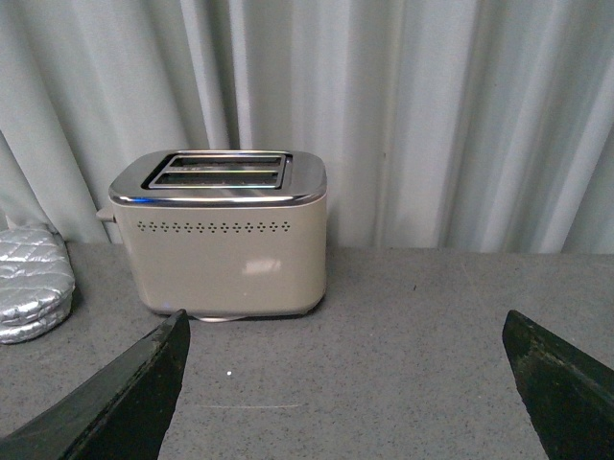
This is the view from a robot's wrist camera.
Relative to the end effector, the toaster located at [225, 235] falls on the left.
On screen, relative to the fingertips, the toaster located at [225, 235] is higher.
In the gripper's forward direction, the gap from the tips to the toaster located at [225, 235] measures 28.8 centimeters.
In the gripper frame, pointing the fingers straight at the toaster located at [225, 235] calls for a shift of 9.9 centimeters to the left and 14.2 centimeters down.
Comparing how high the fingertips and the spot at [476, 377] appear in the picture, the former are higher.
